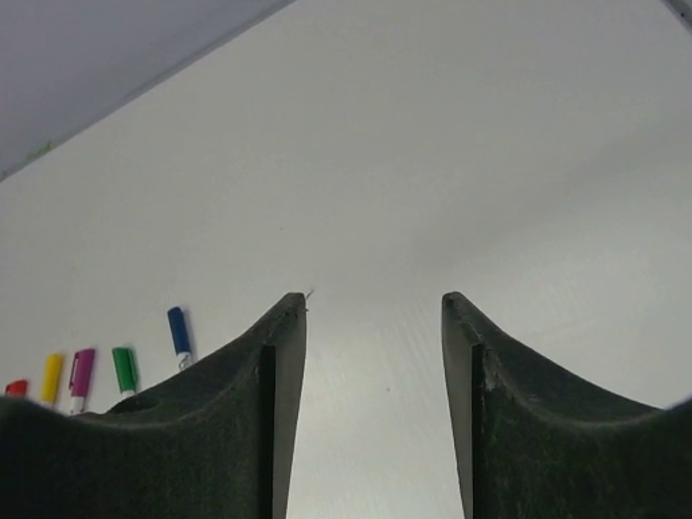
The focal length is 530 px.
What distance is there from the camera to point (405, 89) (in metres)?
0.44

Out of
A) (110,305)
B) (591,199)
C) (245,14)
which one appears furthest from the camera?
(245,14)

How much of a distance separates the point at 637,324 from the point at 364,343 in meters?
0.18

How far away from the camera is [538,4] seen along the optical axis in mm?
411

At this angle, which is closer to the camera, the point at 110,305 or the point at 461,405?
the point at 461,405

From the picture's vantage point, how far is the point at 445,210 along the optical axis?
1.255 feet

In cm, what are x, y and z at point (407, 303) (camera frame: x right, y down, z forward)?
(4.4, 3.1, 37.0)

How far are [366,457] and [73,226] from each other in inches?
15.57

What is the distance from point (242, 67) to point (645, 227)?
0.40 meters

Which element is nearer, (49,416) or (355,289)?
(49,416)

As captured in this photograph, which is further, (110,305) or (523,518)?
(110,305)

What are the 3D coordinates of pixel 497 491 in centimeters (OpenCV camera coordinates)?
(2.3, 3.6, 8.0)

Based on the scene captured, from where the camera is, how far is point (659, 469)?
0.04 m

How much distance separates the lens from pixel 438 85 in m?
0.42

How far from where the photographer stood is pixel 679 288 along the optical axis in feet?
0.98

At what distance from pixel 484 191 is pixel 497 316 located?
9.3 centimetres

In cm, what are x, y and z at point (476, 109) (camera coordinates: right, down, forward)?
(10.1, -11.6, 40.1)

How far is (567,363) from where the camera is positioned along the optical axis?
1.026 ft

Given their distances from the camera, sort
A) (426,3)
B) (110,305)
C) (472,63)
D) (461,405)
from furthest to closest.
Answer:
(110,305) > (426,3) > (472,63) > (461,405)

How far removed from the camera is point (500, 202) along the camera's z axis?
0.37m

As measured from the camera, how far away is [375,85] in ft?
1.48

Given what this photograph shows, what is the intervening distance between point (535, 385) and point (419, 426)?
27.2cm

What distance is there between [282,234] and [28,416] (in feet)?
1.32
